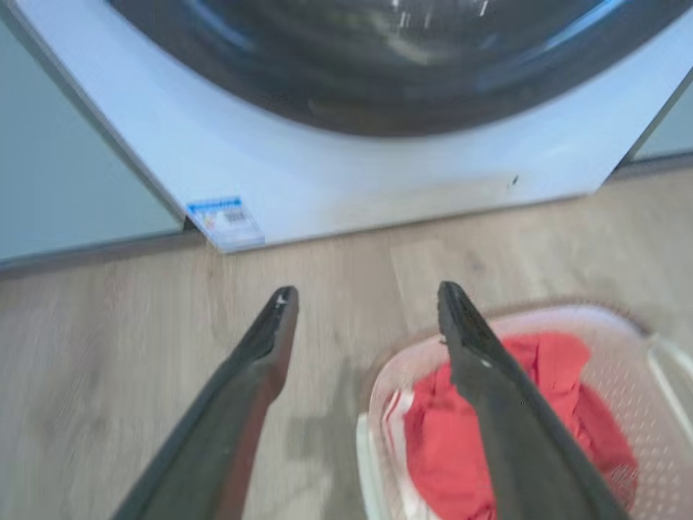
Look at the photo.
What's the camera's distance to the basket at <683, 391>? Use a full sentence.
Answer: The z-distance from the camera to the basket at <683, 391> is 281 millimetres.
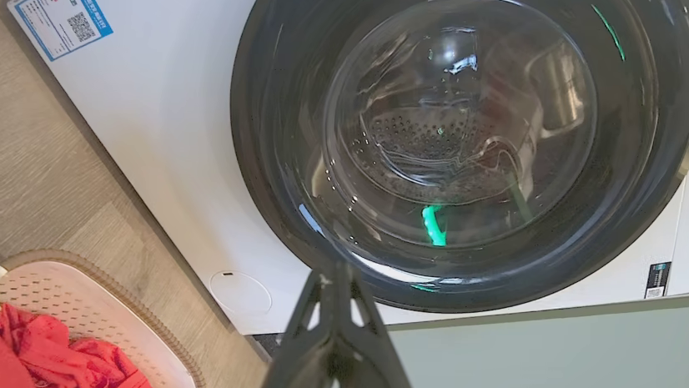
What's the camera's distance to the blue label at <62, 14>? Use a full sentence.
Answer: The z-distance from the camera to the blue label at <62, 14> is 474 millimetres.
